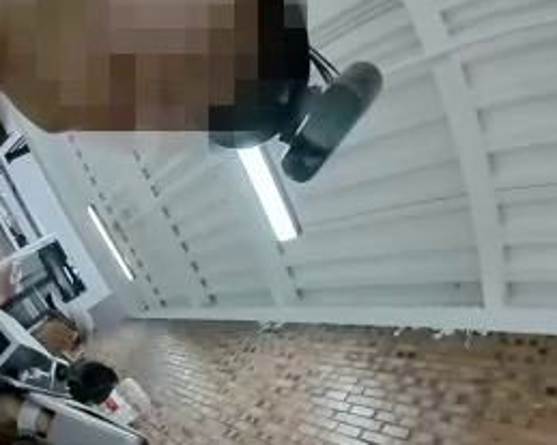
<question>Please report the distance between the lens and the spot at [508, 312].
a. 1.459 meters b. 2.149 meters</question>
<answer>a</answer>
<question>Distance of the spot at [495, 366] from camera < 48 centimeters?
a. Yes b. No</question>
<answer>b</answer>
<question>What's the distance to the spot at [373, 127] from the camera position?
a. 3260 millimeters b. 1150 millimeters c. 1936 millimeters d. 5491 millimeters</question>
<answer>c</answer>
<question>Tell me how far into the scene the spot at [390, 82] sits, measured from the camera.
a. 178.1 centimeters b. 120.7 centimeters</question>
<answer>a</answer>
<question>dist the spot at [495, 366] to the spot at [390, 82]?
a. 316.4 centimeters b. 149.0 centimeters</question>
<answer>b</answer>
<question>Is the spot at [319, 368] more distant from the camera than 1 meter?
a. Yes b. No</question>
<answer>a</answer>
